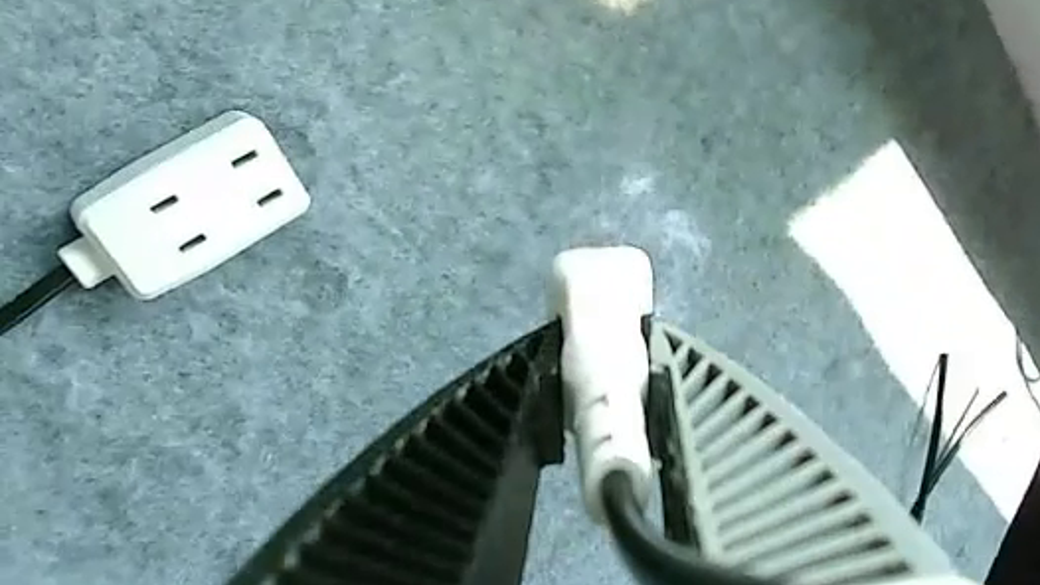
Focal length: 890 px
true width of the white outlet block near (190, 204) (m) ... 0.032
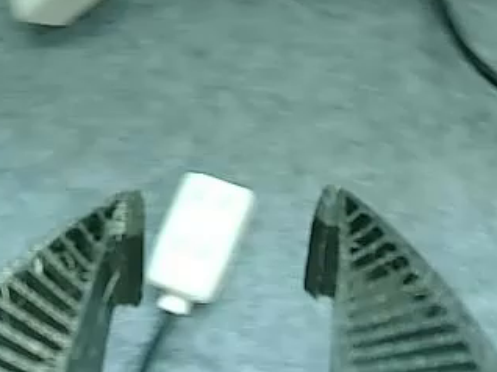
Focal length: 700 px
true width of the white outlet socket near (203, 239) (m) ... 0.034
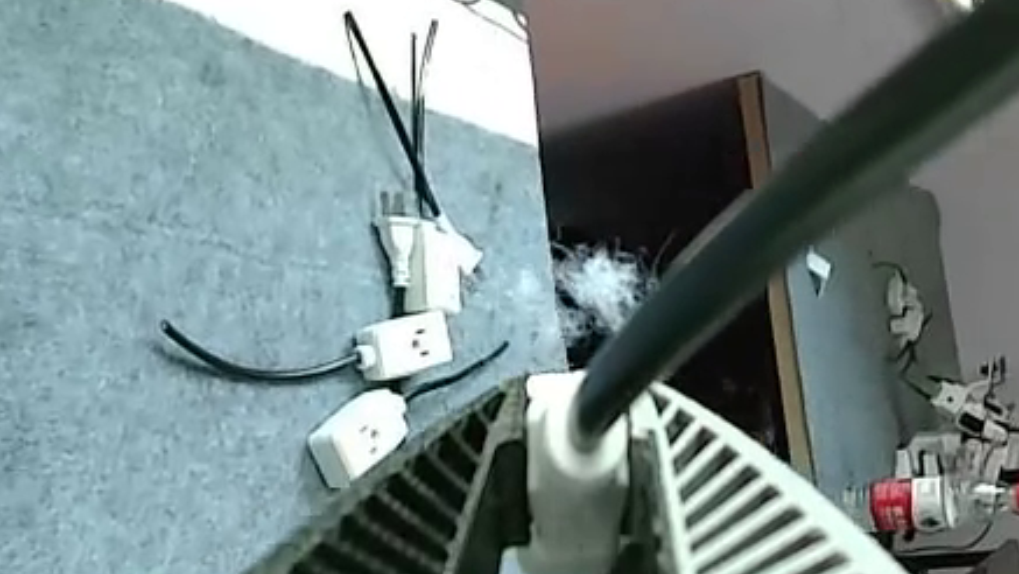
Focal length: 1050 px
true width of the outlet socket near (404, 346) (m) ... 0.031
